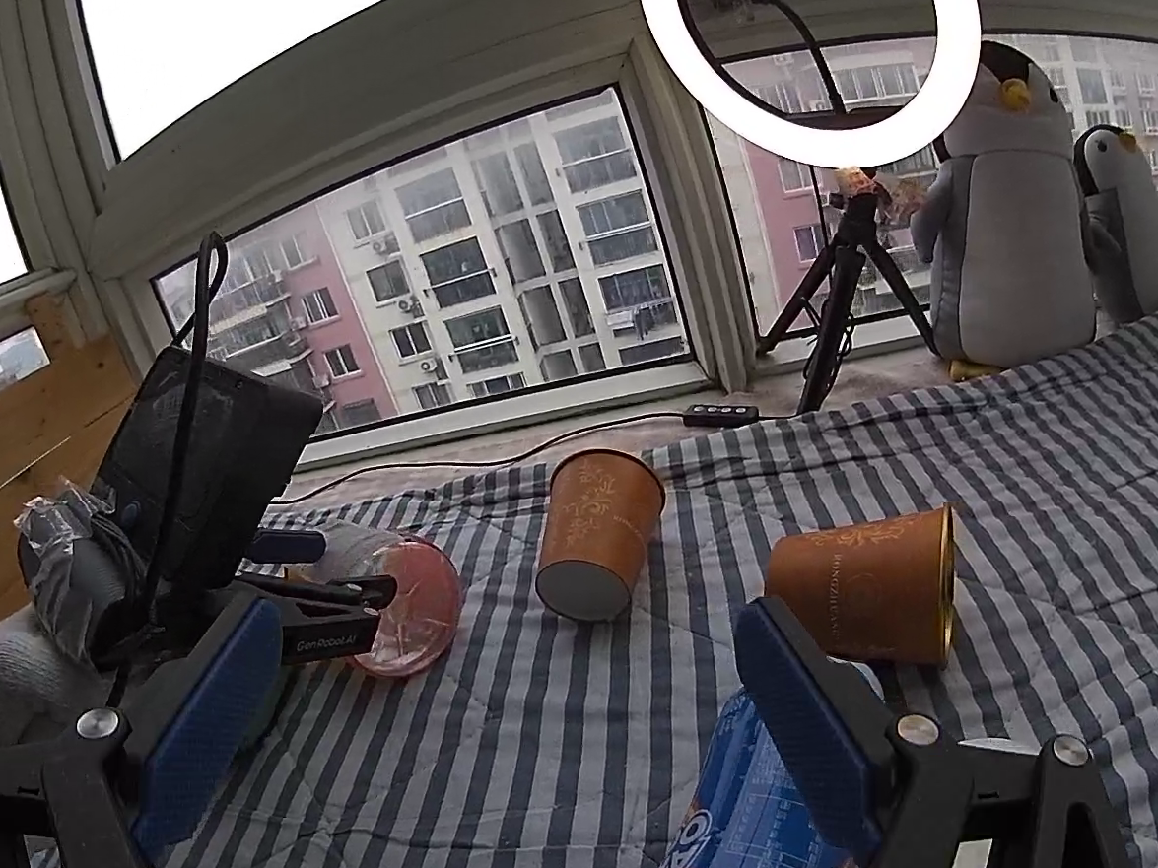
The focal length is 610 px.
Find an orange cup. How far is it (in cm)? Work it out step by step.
Position in the image: (603, 503)
Opposite edges: (569, 616), (620, 451)
Span in pixels = √((620 − 569)² + (616 − 451)²) = 173 px
True span ≈ 10.4 cm
Depth = focal length × true span ÷ span in pixels = 610 × 10.4 ÷ 173 = 36.7 cm
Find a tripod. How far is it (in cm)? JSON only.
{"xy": [855, 241], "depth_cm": 41.2}
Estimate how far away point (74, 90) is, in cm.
55.8
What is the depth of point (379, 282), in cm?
66.3
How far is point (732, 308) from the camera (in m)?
0.54
